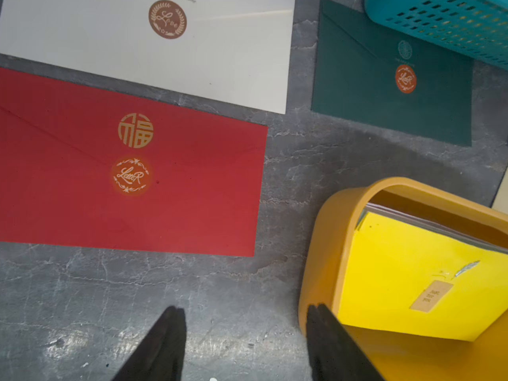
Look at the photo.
Input: Does a band rising from the image's bottom edge touch the red envelope located at <72, 165> before it touches the green envelope located at <389, 81>?
A: yes B: no
Output: A: yes
Input: If the red envelope located at <72, 165> were pushed to the right in the image, would it end up nearer the photo's centre?
A: no B: yes
Output: B: yes
Input: If a person described the red envelope located at <72, 165> as being to the left of the green envelope located at <389, 81> here, did they get it right?
A: yes B: no
Output: A: yes
Input: Suppose a haze effect is added that grows stronger toward the bottom of the picture; which of the red envelope located at <72, 165> or the green envelope located at <389, 81> looks hazier?
A: the red envelope B: the green envelope
Output: A: the red envelope
